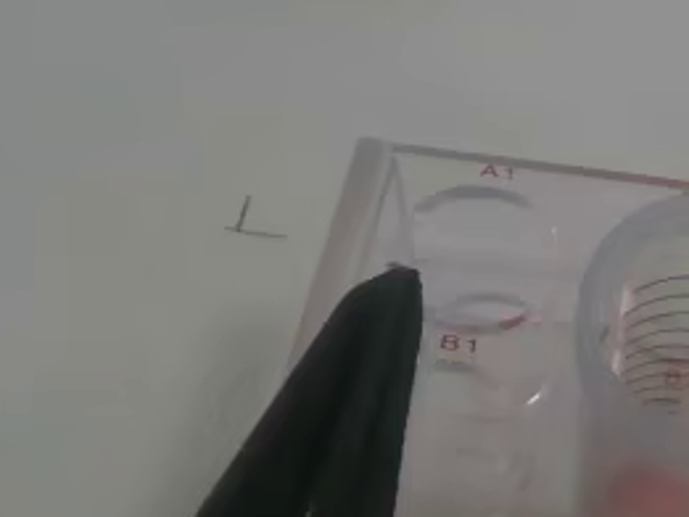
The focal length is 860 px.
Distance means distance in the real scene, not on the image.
Between the point at (257, 481) and the point at (302, 257), the distance is 13.9 cm.
The image puts the point at (582, 196) at a depth of 22.9 cm.
Relative to the camera, the point at (6, 349) is deeper than the point at (347, 402) by 12.5 cm.
Along the camera's viewing axis, the point at (130, 407) is 21.7 cm out.
The Euclidean distance from the point at (120, 407) to the point at (582, 196) measures 12.9 cm.
